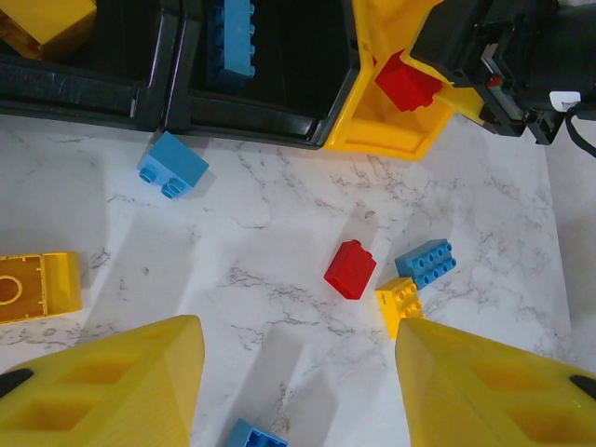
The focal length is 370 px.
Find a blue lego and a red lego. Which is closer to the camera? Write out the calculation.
Blue lego: at (231, 37), depth ≈ 24.1 cm
Red lego: at (350, 269), depth ≈ 29.7 cm
Comparison: 24.1 < 29.7
Answer: blue lego
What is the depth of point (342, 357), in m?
0.299
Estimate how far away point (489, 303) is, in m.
0.433
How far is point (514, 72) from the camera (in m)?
0.203
